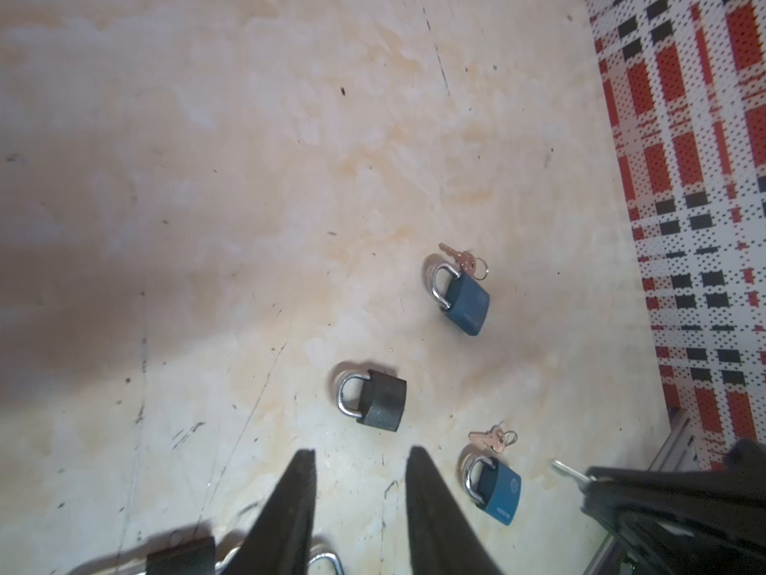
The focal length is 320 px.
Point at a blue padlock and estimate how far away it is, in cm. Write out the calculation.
Pixel: (495, 496)
Endpoints: (478, 507), (505, 465)
Apparent size = √((505 - 478)² + (507 - 465)²) = 50 px
Physical size ≈ 3.7 cm
Depth = focal length × physical size / apparent size = 320 × 3.7 / 50 = 23.7 cm
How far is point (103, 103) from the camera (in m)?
0.153
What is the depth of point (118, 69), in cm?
15.7
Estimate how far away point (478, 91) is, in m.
0.308
